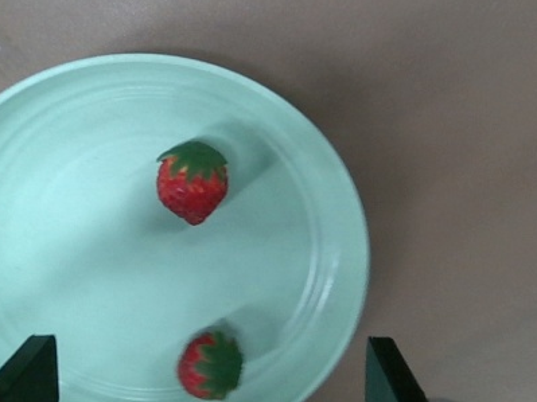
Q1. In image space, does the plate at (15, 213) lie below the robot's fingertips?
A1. No.

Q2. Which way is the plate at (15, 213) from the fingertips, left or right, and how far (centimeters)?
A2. 10 cm to the left.

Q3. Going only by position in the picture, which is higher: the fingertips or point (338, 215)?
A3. Point (338, 215).

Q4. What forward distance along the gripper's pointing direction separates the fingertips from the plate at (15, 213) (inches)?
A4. 3 in.

